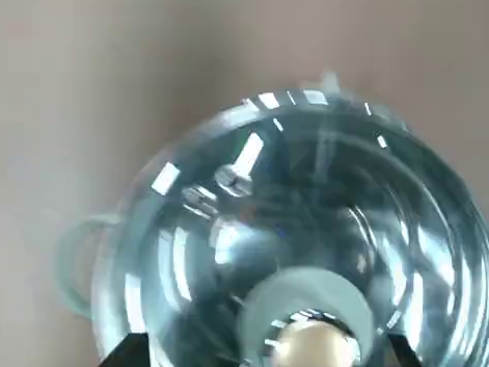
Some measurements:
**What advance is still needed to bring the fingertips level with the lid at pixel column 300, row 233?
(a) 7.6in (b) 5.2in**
b

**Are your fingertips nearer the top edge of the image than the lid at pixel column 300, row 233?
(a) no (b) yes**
a

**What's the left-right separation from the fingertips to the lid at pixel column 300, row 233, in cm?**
Right: 1.2cm.

